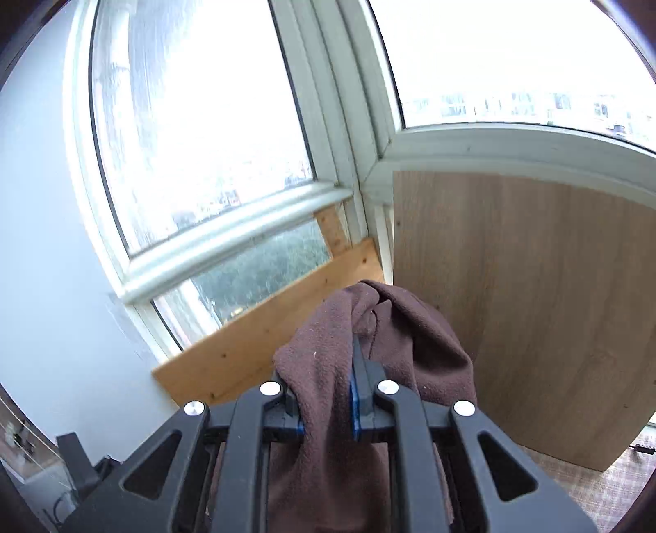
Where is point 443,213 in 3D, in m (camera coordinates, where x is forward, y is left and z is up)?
(0.298, -0.150, 0.080)

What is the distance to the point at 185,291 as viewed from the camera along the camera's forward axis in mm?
336

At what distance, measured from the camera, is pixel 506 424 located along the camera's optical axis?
0.894 feet

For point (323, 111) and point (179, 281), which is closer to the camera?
point (179, 281)

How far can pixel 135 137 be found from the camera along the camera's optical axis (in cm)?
24.4

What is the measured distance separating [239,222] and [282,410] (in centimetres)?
33.6

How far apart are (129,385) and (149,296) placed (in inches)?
5.26

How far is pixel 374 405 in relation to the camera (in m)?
0.073

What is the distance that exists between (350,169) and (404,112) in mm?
142

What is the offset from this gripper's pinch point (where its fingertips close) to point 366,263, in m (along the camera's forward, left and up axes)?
(0.356, -0.074, 0.058)

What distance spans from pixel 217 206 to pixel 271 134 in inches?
6.30

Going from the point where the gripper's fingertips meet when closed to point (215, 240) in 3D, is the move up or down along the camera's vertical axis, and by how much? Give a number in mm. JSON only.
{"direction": "up", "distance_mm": 85}

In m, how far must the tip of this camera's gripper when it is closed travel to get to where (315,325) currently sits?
0.025

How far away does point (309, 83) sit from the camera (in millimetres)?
350

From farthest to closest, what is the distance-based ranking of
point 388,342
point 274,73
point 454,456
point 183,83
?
point 274,73, point 183,83, point 388,342, point 454,456

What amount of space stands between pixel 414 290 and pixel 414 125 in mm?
258

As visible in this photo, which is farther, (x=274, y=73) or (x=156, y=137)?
(x=274, y=73)

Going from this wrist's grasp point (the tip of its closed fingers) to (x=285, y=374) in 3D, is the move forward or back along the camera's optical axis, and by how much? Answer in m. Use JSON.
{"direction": "back", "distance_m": 0.046}

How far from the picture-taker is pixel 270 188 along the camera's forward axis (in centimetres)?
41.0

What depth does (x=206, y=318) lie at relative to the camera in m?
0.363

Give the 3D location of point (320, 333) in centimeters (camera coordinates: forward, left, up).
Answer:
(10.5, 0.3, -2.5)

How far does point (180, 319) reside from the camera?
13.19 inches

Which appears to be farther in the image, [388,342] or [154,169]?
[154,169]

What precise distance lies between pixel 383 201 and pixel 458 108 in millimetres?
206

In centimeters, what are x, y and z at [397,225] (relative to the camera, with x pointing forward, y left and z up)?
(36.2, -10.3, 7.3)

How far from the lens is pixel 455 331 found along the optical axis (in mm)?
326

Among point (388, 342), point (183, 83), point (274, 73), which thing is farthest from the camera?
point (274, 73)
